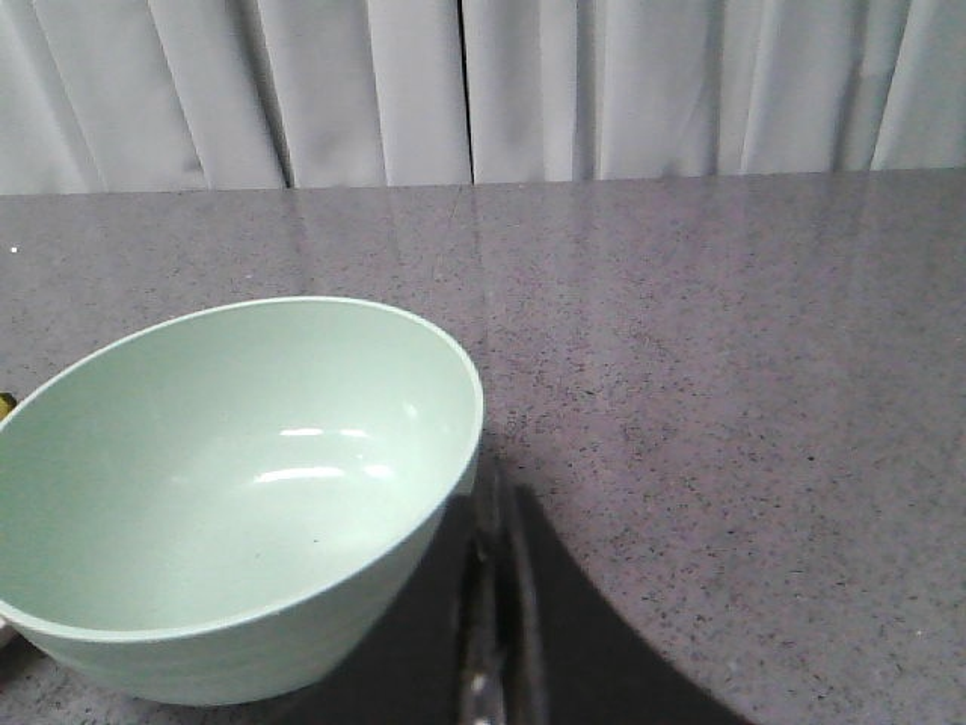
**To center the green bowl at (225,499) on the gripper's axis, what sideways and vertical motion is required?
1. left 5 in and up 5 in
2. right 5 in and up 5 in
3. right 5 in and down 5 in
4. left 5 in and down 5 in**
4

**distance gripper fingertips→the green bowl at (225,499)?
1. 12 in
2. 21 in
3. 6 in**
1

